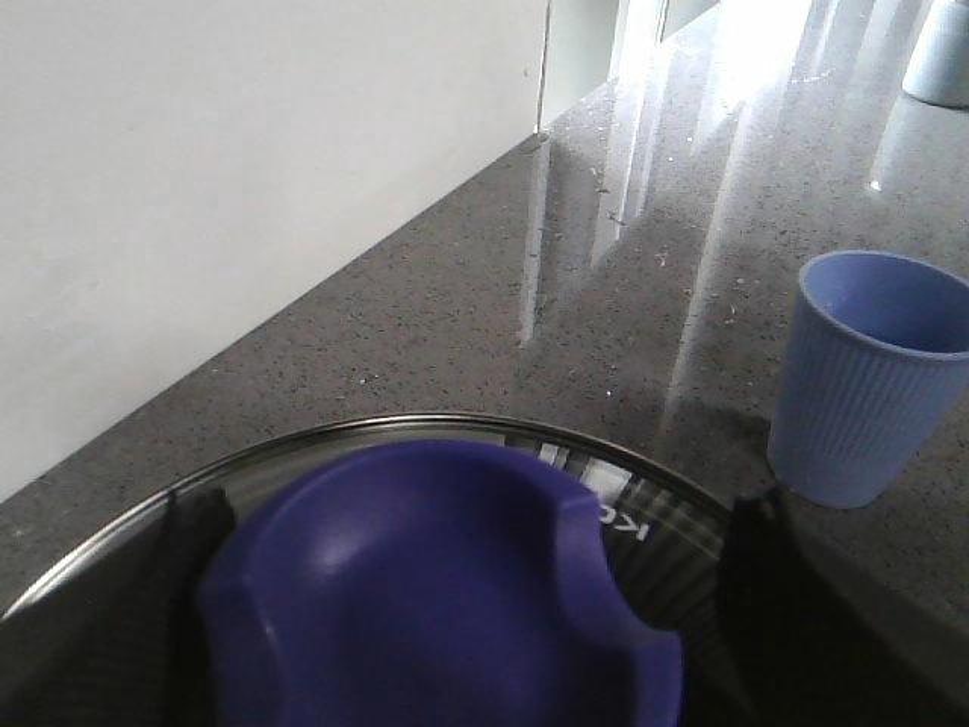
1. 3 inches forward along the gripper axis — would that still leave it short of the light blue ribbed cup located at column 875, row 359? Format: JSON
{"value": true}
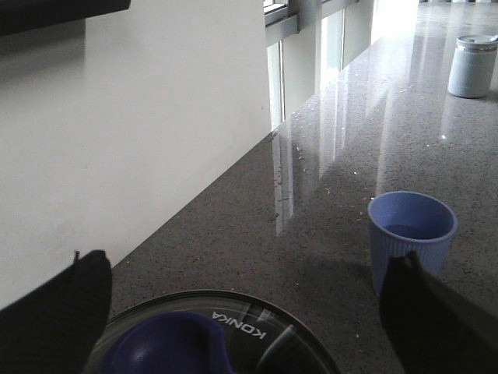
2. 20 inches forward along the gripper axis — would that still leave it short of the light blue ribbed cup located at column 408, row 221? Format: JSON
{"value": false}
